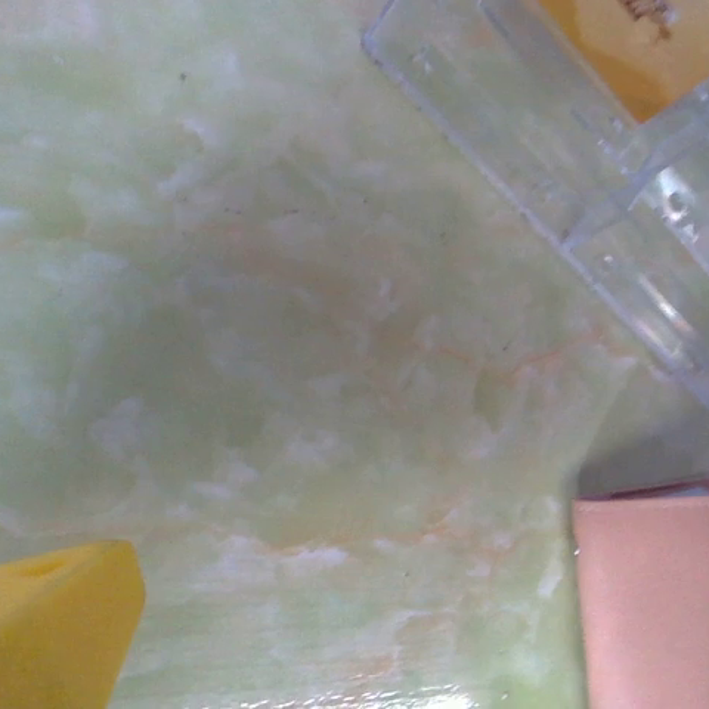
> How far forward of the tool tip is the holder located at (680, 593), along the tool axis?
I'd say 0.056m.
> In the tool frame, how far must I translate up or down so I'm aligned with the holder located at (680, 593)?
The up/down move of the end effector in its own frame that lines it up with the holder located at (680, 593) is 0.083m down.
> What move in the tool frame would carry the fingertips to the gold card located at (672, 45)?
Move the gripper 0.080m right, 0.069m up and 0.150m forward.
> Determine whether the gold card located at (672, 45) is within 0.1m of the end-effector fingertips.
no
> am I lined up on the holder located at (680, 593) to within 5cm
no
